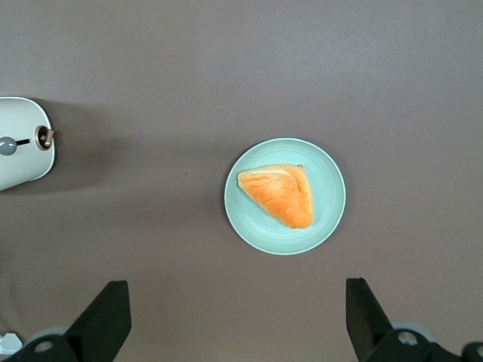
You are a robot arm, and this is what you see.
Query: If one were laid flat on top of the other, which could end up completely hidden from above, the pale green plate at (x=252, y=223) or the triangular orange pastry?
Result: the triangular orange pastry
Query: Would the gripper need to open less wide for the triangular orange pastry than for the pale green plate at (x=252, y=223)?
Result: yes
